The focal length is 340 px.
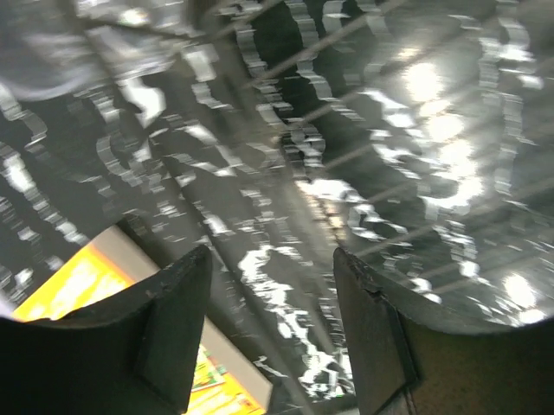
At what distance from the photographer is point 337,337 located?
0.896ft

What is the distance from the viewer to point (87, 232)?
0.27 m

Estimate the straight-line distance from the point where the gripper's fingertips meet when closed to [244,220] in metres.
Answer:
0.10

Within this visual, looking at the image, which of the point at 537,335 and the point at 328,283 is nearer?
the point at 537,335

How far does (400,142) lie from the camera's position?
0.21m

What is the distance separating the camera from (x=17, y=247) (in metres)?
0.29

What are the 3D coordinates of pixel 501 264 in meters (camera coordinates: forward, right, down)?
(0.228, 0.152, 0.037)

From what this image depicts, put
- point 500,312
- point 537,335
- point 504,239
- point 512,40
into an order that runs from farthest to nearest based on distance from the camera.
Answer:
point 500,312 → point 504,239 → point 512,40 → point 537,335

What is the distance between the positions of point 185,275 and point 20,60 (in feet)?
0.46

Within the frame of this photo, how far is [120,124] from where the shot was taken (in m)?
0.23

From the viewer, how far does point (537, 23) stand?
176mm

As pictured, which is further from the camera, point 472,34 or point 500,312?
point 500,312

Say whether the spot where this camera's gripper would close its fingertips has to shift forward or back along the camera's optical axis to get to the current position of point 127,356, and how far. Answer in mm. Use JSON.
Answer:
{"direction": "back", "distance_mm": 83}

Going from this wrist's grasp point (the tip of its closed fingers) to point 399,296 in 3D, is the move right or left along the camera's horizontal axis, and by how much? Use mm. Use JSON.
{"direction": "right", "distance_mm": 35}

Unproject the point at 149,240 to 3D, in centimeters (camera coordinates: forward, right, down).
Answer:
(26.7, -10.2, 2.4)

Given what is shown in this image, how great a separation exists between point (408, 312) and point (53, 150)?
27.1 centimetres

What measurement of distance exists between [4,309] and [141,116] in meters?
0.26

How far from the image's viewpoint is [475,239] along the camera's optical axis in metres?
0.22

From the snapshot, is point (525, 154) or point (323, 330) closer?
point (525, 154)

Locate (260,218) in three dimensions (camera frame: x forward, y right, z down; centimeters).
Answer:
(24.4, -1.3, 0.5)

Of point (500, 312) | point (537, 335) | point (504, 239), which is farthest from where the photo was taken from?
point (500, 312)

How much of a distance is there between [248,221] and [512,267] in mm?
185

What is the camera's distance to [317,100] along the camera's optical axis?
0.21 metres

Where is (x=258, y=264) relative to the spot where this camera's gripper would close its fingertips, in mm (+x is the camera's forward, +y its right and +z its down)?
(110, -13, 22)

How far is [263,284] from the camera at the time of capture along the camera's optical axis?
0.870 feet

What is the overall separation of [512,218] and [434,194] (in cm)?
5.1

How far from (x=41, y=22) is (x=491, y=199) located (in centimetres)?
31.1
